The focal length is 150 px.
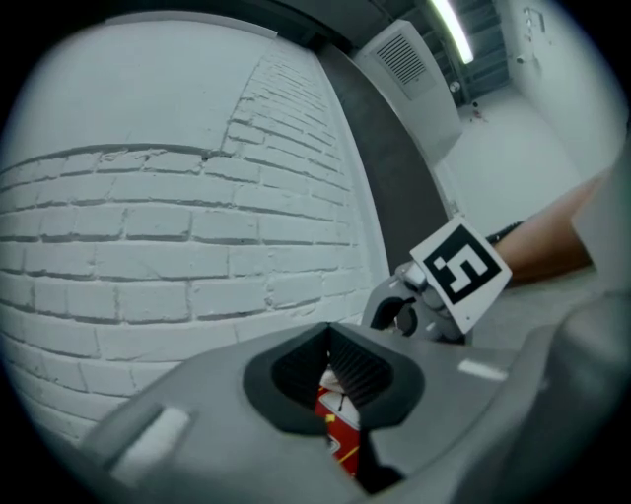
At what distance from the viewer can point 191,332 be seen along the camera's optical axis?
0.165 m

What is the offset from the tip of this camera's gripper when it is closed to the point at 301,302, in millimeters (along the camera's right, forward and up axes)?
(-46, 177, -53)

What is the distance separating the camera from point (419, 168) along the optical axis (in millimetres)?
348

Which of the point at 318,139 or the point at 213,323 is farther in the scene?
the point at 318,139

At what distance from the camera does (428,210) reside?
338 millimetres

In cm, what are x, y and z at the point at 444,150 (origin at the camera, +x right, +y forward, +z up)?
(223.6, 190.1, 181.2)

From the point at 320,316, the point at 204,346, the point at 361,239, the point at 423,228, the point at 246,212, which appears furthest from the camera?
the point at 361,239

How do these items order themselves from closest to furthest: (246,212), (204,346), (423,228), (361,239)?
(204,346)
(246,212)
(423,228)
(361,239)

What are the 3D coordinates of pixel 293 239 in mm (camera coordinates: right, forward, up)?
(-57, 310, 22)

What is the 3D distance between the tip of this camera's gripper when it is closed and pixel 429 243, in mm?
112

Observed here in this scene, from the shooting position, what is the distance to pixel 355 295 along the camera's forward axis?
380 mm

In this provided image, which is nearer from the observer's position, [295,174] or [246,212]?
[246,212]

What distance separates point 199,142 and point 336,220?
1.240ft

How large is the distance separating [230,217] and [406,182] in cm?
46.5

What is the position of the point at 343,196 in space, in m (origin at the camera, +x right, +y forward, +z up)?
(0.073, 0.448, 0.169)

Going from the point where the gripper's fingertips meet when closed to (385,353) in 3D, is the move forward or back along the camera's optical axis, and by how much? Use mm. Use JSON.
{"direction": "back", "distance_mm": 55}

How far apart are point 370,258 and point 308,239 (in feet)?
0.702

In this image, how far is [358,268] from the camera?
0.411m

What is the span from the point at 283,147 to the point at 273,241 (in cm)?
27.2

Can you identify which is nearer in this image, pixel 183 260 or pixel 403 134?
pixel 183 260

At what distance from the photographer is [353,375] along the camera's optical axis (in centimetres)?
7.0

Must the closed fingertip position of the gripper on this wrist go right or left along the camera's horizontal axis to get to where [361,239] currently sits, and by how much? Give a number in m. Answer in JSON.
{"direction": "right", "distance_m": 0.118}

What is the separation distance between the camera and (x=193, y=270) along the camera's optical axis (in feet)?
0.622

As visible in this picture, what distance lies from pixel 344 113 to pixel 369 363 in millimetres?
900

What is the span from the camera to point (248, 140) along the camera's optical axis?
29.1 cm

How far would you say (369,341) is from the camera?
70 mm

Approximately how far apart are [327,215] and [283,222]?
133 millimetres
